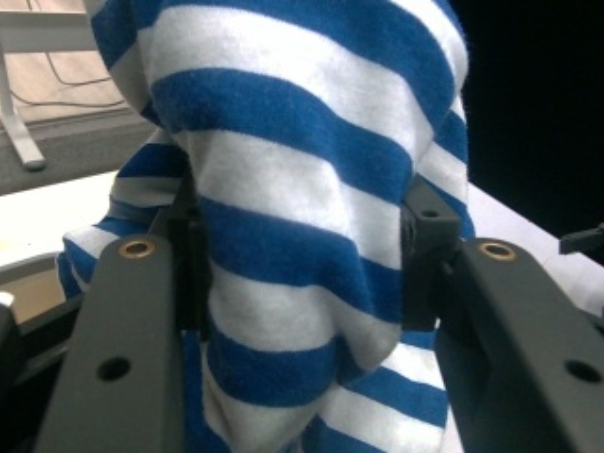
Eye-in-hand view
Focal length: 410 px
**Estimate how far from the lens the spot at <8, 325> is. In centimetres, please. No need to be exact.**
6

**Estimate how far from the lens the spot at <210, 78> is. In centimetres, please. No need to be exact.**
7

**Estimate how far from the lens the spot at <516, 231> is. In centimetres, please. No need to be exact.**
60

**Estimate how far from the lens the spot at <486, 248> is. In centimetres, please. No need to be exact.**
8

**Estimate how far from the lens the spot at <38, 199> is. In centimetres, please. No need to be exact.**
41

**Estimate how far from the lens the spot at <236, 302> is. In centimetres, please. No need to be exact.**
7

